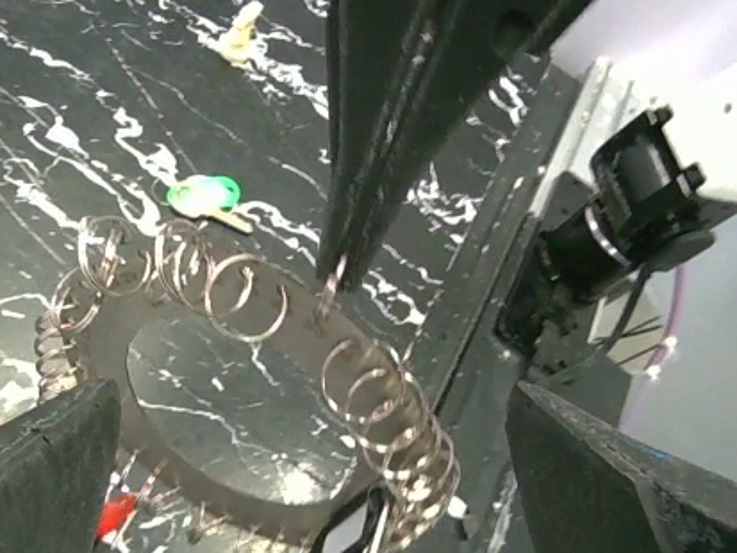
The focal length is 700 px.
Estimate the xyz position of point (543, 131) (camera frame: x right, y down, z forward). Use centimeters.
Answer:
(15.8, -13.1, 65.4)

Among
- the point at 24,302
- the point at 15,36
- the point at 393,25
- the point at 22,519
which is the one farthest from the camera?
the point at 15,36

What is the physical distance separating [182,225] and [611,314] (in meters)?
0.335

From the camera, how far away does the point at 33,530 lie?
3.88 inches

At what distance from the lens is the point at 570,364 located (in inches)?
20.14

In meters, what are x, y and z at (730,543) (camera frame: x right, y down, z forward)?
(0.036, 0.027, 0.071)

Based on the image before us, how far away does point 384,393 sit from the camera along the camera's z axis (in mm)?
190

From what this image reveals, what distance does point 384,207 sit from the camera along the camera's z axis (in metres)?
0.166

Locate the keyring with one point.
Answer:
(231, 446)

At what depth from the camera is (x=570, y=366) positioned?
0.511 m

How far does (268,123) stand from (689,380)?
0.388m

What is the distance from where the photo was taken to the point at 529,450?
0.134 m

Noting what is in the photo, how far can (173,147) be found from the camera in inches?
17.82

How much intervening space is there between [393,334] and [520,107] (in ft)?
0.963

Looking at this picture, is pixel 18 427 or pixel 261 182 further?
pixel 261 182

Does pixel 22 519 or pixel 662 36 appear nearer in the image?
pixel 22 519

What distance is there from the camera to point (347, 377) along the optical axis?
0.188m

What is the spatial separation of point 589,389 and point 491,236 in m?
0.136
